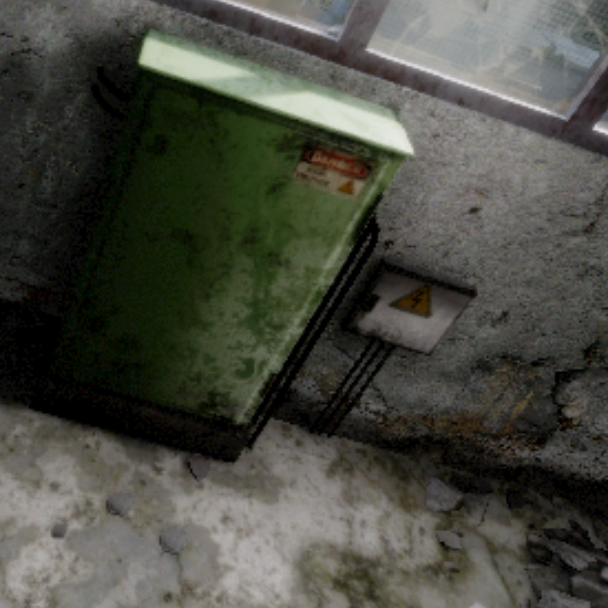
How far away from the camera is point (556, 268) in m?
4.60

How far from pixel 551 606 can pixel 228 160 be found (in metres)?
3.67

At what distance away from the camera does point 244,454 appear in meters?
4.97

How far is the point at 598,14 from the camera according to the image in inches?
980

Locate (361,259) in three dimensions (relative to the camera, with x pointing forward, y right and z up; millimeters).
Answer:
(4043, 287, 256)

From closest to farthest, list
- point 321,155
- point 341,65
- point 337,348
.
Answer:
1. point 321,155
2. point 341,65
3. point 337,348

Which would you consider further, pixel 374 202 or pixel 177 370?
pixel 177 370

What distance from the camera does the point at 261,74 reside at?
3481 millimetres

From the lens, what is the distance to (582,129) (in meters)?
4.05

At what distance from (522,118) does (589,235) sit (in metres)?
0.89

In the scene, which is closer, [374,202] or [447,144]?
[374,202]

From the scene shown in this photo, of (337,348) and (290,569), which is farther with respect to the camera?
(337,348)

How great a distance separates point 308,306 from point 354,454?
1805 mm

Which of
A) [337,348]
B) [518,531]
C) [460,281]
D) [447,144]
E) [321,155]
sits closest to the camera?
[321,155]

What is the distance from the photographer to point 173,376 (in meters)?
4.34

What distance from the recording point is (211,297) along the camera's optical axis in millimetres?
3952

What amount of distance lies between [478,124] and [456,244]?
0.77 metres

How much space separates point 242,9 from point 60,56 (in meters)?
0.96

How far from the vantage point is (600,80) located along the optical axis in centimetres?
388

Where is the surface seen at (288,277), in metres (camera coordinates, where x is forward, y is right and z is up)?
(3.90, -0.11, 0.15)

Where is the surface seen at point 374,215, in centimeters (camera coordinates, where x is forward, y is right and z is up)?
(404, 36, 50)

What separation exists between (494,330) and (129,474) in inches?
99.0

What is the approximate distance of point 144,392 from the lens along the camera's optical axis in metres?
4.41
